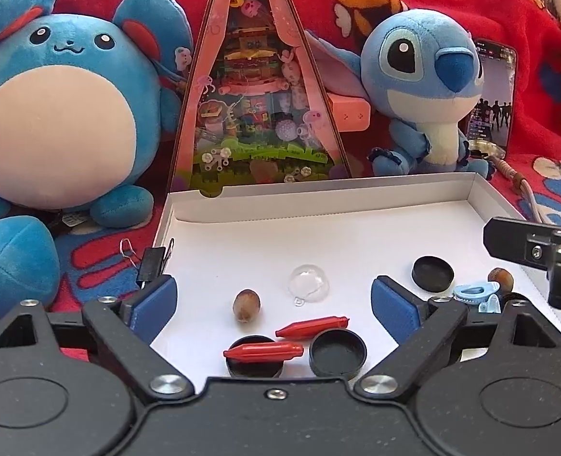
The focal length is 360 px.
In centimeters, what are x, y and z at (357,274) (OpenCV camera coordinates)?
(5.9, 3.6, 27.0)

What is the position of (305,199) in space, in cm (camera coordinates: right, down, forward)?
(2.2, -2.5, 32.0)

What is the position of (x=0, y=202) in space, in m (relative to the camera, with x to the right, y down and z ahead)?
(-0.250, -0.016, 0.250)

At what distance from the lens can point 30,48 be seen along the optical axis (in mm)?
212

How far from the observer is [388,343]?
0.721 ft

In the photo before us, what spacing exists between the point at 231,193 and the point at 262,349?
0.155m

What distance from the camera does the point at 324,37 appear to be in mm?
368

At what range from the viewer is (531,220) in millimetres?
317

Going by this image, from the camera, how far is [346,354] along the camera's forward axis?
20.5cm

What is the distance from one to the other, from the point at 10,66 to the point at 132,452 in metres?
0.300

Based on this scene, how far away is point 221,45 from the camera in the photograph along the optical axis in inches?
10.59

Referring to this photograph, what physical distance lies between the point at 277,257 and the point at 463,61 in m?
0.253

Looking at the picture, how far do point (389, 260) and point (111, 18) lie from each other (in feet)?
1.103

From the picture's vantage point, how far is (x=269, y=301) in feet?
0.818

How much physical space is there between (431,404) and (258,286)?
0.210 metres

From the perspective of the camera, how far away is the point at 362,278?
0.875 feet

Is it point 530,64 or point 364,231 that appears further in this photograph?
point 530,64

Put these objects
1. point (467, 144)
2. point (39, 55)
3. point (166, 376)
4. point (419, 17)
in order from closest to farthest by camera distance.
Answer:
point (166, 376) → point (39, 55) → point (419, 17) → point (467, 144)

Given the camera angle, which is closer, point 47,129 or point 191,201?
point 47,129

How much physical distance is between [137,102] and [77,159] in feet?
0.234

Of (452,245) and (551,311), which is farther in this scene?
(452,245)

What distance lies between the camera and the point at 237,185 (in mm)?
344

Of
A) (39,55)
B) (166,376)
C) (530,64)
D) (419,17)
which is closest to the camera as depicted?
(166,376)
